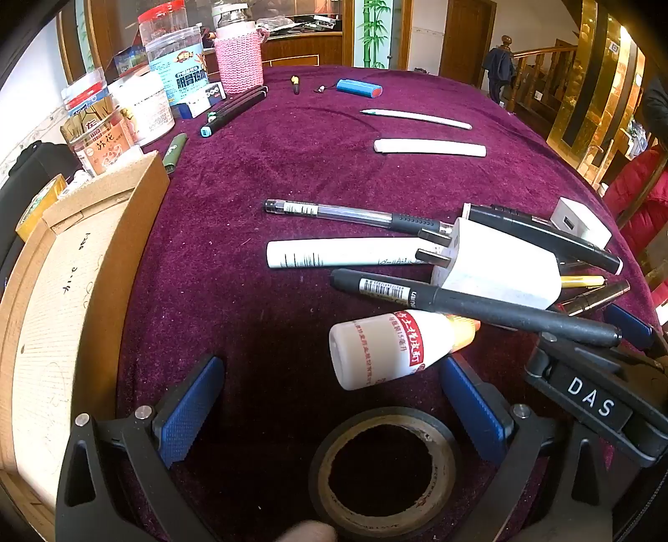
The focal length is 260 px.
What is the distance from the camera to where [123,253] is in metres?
0.124

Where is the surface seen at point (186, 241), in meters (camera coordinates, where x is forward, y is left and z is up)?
(0.153, 0.099, 0.026)

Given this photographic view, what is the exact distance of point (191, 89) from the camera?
29.0 centimetres

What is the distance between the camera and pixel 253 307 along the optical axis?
0.418 feet

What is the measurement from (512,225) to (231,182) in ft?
0.697

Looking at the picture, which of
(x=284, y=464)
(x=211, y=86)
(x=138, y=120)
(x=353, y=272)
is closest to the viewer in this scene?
(x=284, y=464)

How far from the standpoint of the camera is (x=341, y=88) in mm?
320

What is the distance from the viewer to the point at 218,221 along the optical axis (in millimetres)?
163

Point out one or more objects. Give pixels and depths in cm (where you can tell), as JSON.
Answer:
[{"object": "black tape roll", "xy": [384, 471], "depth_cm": 8.4}, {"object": "white tube", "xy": [346, 252], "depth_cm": 13.3}, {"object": "cardboard box", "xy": [84, 292]}, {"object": "black pen", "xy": [471, 304], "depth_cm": 9.1}, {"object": "pink knitted bottle", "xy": [239, 58]}, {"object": "clear gel pen", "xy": [354, 214]}]

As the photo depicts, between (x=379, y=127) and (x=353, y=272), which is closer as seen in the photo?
(x=353, y=272)

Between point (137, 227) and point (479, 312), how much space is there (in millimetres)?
209

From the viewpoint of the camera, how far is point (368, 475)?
0.084 meters

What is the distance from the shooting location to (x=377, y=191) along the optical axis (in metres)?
0.176

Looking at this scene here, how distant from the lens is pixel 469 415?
75 mm

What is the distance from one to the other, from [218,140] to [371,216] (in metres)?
0.210

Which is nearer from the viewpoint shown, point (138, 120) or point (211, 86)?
point (138, 120)

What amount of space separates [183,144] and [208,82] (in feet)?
0.708

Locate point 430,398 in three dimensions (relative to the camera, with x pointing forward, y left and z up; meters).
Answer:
(0.101, -0.045, -0.054)
